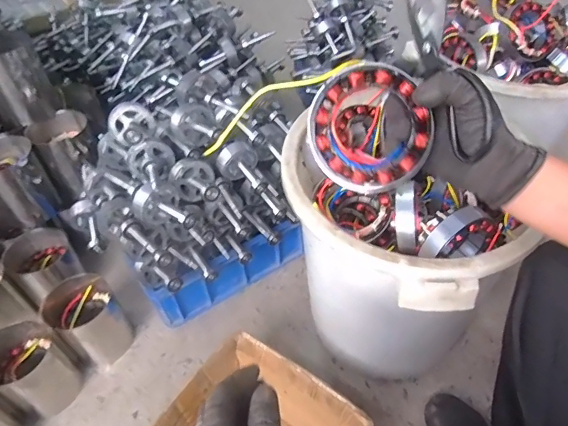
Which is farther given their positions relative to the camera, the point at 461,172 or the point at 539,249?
the point at 539,249

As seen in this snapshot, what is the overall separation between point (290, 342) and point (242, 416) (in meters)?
0.56

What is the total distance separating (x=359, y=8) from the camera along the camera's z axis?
1.28 m

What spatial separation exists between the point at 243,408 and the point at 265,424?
0.107 feet

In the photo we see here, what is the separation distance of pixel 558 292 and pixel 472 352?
50.9 cm

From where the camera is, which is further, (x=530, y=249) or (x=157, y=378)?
(x=157, y=378)

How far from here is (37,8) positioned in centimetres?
183.1

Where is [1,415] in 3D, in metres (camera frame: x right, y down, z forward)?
(-0.473, 0.342, 0.811)

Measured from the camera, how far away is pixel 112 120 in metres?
0.83

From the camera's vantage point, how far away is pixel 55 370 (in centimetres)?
85.1

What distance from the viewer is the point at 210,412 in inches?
14.84

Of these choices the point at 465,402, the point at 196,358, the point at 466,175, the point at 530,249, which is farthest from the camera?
the point at 196,358

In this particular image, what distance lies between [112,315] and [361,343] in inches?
20.36

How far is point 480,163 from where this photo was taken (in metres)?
0.38

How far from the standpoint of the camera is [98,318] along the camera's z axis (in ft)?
2.99

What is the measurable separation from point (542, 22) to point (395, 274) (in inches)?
26.32

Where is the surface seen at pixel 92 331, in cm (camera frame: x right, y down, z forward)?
(-36.7, 23.0, 90.5)

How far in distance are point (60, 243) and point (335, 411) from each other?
688 mm

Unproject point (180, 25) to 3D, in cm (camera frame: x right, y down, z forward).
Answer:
(-24.3, -45.1, 105.1)

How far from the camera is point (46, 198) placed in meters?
1.02

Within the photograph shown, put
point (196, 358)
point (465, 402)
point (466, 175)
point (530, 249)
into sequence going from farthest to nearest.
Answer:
point (196, 358) > point (465, 402) > point (530, 249) > point (466, 175)

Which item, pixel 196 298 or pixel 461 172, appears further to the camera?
pixel 196 298

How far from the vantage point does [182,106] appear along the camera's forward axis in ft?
2.70
